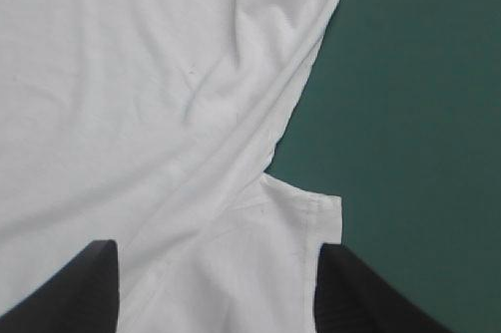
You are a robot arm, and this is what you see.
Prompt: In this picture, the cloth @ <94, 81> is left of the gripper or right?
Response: left

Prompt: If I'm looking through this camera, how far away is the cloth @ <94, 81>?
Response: I'd estimate 0.403 meters.

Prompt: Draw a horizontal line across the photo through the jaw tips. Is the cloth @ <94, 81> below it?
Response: No.

